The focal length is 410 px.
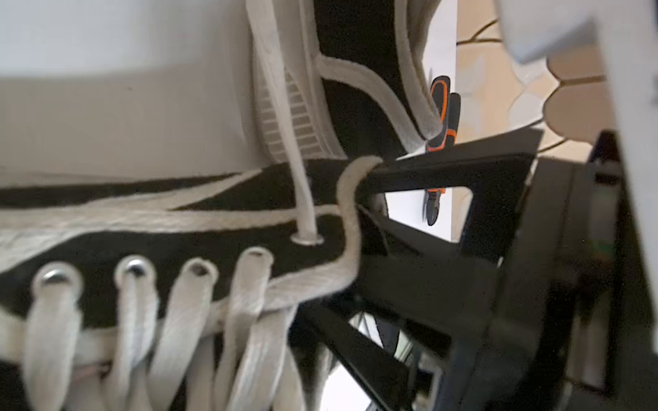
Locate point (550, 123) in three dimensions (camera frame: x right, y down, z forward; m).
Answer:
(0.305, -0.103, 0.663)

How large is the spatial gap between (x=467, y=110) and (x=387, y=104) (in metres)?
0.558

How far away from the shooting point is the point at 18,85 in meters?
0.103

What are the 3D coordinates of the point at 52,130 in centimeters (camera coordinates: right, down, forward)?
(-8.2, -2.1, 11.2)

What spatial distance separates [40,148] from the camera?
109 mm

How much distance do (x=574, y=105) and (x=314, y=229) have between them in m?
0.639

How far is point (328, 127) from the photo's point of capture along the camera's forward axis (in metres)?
0.192

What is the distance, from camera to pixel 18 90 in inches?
4.06

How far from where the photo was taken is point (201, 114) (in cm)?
17.6

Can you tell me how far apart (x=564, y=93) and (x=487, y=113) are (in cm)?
9.5

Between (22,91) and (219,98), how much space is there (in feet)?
0.297

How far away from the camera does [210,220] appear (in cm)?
10.7

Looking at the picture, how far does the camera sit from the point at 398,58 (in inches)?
6.94

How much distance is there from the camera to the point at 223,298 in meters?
0.093

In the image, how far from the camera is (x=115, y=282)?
85 millimetres

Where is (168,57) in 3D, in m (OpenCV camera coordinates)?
(-0.063, -0.053, 0.156)

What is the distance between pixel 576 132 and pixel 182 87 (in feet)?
2.066
